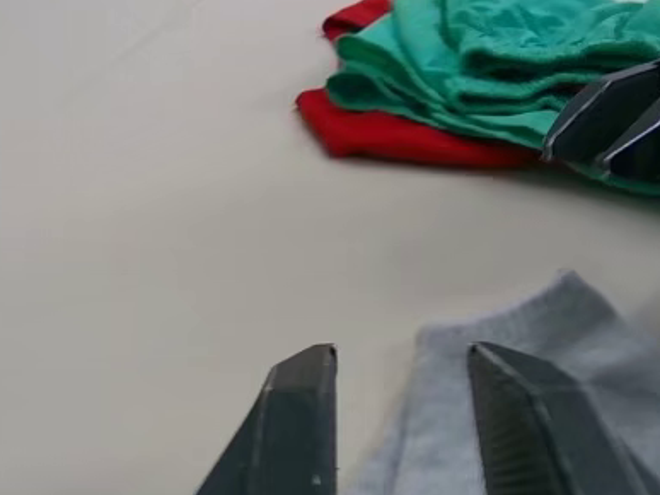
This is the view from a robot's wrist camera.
Along the optical axis, the spot at x=485, y=169 lies beyond the socks at pixel x=585, y=364 by thirteen centimetres.
Ranking the spot at x=561, y=480 and the spot at x=521, y=58 by depth, the farther comes out as the spot at x=521, y=58.
For the spot at x=377, y=52 versus the spot at x=367, y=390, the deeper object is the spot at x=377, y=52.
The spot at x=394, y=483 appears at a camera distance of nineteen centimetres.
The direct distance between the socks at pixel x=585, y=364 and the spot at x=394, y=483 works out to nine centimetres.
The z-distance from the camera to the spot at x=531, y=139 is thirty-six centimetres.
From the spot at x=367, y=390 to the spot at x=561, y=480 it is sixteen centimetres.
